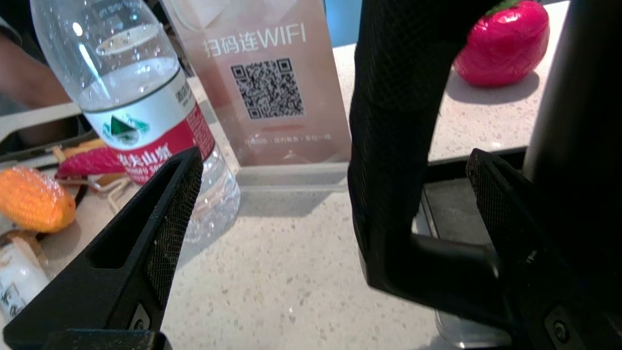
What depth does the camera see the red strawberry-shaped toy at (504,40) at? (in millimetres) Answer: 291 millimetres
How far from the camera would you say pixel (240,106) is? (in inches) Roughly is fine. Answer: 10 inches
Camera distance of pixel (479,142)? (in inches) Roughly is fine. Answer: 11 inches
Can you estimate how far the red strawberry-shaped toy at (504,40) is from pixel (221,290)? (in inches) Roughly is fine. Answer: 11 inches
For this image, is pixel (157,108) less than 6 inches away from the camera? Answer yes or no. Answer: no
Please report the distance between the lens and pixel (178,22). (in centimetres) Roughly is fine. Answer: 23 centimetres
